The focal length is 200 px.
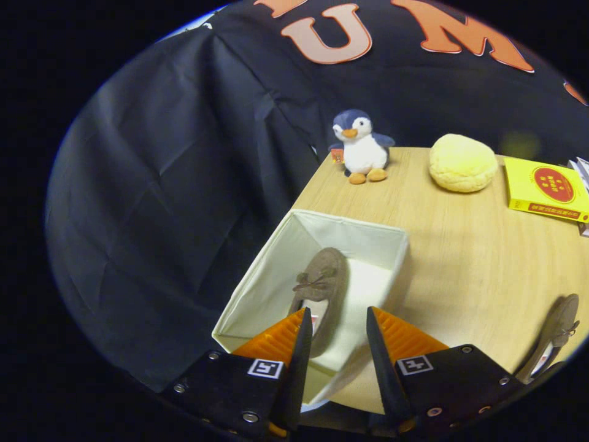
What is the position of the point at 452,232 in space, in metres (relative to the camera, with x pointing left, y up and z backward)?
(-0.310, -0.025, -0.309)

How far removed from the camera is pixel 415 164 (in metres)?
0.474

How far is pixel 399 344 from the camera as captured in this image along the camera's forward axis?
7.7cm

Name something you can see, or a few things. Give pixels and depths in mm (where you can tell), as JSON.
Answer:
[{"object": "yellow bun-shaped cushion", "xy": [462, 162], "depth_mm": 288}, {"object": "yellow book", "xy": [546, 189]}, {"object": "open white storage box", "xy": [368, 236], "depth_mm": 243}, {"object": "plush penguin", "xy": [361, 147], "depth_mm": 462}, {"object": "bow", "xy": [319, 285], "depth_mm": 328}]

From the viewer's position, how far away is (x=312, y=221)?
0.966 ft

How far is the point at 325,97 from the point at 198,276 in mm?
971

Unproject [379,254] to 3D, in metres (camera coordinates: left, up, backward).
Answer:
(-0.125, -0.057, -0.276)

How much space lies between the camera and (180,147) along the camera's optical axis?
637mm

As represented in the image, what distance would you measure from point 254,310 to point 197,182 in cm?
63.7

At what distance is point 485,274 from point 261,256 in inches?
15.27

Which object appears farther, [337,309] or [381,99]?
[381,99]

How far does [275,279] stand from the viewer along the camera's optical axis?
31.1 cm

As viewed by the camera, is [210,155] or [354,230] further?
[210,155]

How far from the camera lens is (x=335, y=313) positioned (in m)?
0.316

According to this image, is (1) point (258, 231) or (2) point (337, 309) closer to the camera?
(2) point (337, 309)

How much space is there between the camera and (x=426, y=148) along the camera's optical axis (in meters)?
0.496

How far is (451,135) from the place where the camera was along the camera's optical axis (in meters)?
0.336

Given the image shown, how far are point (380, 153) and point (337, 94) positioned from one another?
15.46 inches
